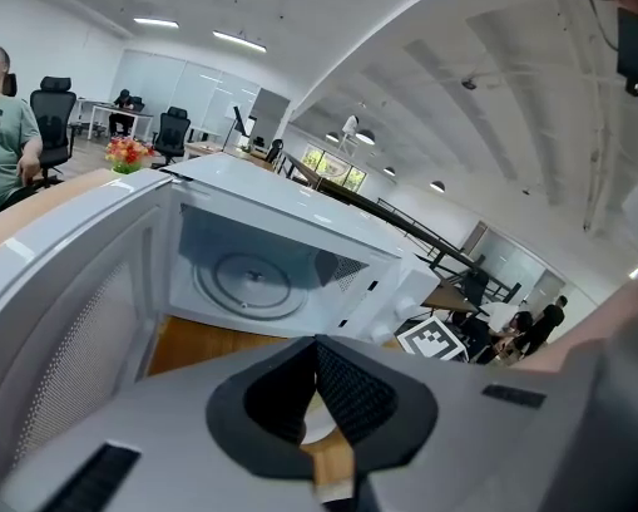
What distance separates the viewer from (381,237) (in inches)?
13.69

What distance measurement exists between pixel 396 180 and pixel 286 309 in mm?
5918

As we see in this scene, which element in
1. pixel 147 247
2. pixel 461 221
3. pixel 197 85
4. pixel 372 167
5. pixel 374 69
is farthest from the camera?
pixel 372 167

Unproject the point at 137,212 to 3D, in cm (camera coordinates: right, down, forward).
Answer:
(-14.3, -3.2, 11.0)

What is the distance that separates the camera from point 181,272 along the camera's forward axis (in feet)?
0.992

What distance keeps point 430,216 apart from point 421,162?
1654 mm

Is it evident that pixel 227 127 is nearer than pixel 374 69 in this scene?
No

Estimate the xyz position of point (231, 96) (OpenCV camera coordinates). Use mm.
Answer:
(-2070, -3793, 3340)

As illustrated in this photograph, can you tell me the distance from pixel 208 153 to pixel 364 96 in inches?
154.83

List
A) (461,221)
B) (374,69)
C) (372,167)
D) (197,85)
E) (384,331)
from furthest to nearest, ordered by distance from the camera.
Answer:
1. (372,167)
2. (461,221)
3. (197,85)
4. (374,69)
5. (384,331)

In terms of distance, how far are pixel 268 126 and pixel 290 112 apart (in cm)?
66.1

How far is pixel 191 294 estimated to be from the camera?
0.949ft

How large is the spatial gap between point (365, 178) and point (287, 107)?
296.1 centimetres

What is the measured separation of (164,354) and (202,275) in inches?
6.29

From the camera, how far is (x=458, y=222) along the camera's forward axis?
4.541m

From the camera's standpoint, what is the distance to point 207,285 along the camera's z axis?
32.4 centimetres

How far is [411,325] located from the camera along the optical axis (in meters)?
2.130

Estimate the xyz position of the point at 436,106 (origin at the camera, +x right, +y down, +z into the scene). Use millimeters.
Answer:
(2304, -2808, 2669)

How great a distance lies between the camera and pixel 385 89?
2.939m

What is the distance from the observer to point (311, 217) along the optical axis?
0.801 feet

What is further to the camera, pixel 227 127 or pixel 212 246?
pixel 227 127

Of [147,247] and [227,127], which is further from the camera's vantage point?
[227,127]

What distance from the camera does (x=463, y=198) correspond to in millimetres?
4337
